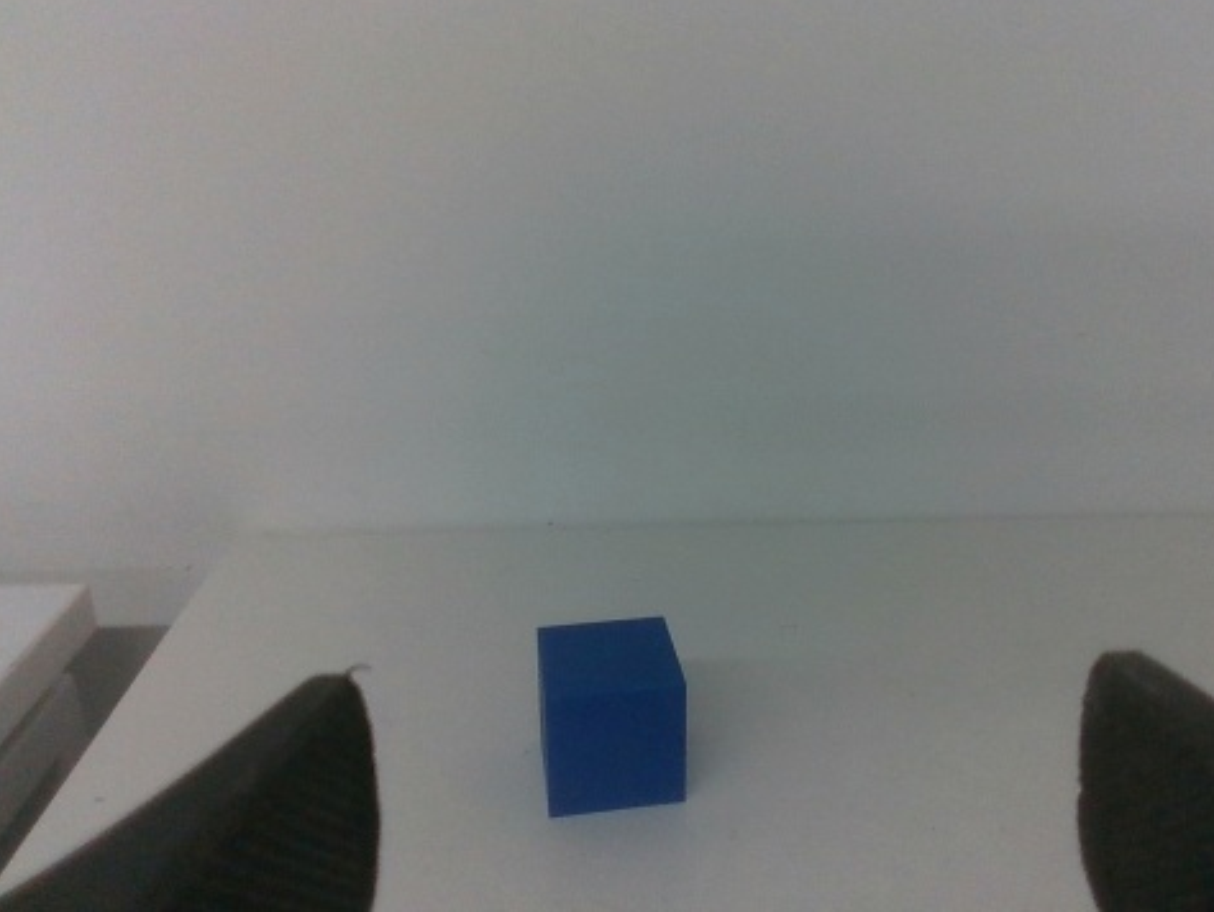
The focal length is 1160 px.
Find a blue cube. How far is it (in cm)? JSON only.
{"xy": [613, 672], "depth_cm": 41.6}
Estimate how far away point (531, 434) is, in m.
0.632
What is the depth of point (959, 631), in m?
0.551
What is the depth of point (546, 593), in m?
0.583
